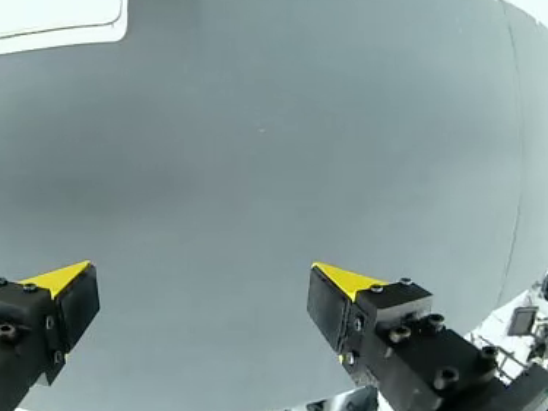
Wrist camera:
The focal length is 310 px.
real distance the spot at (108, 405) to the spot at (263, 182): 38.9 cm
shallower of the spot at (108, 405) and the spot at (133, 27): the spot at (133, 27)
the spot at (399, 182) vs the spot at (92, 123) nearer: the spot at (92, 123)
